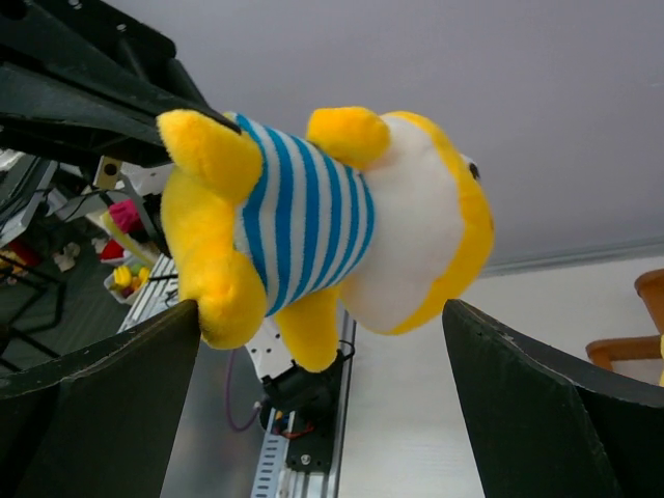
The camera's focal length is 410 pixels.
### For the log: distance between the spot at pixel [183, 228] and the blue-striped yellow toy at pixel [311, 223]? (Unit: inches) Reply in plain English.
It's about 2 in.

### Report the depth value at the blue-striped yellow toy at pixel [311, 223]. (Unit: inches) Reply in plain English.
The depth is 6 in.

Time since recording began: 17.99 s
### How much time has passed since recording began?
17.99 seconds have passed since recording began.

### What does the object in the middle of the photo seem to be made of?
It seems to be made of soft, fuzzy plush fabric.

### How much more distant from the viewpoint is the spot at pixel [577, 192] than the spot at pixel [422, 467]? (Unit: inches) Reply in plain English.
Depth difference is 5 in.

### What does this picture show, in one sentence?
It shows a yellow and white stuffed toy with a blue-striped body held by a black gripper above a pale work surface.

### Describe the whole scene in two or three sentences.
A yellow and white soft toy with a blue-and-white striped body is held up by a black mechanical gripper reaching in from the upper left, while two dark jaws frame the bottom of the view. Below is a pale work surface with a metal rail along its edge, and a plain grey wall stands behind. On the left, the background is cluttered with equipment, cables and a small container of yellow items.

